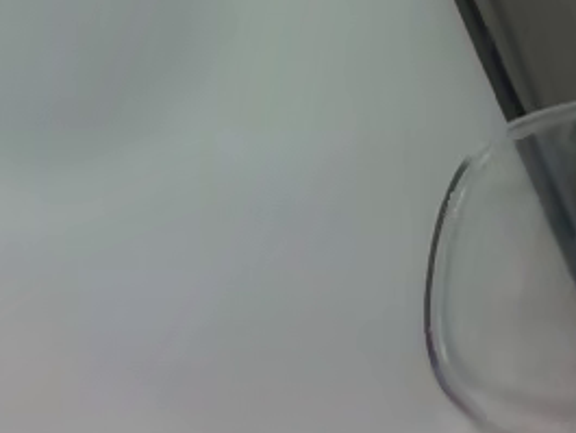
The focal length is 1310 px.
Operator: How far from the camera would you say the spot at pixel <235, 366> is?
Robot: around 25.8 cm
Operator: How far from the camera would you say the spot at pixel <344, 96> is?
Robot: around 26.3 cm
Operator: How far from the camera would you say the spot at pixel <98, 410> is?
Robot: around 25.9 cm
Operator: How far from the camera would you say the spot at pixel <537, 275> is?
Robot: around 25.5 cm
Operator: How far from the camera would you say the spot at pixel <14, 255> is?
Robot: around 26.5 cm
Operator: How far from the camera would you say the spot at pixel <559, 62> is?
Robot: around 25.7 cm
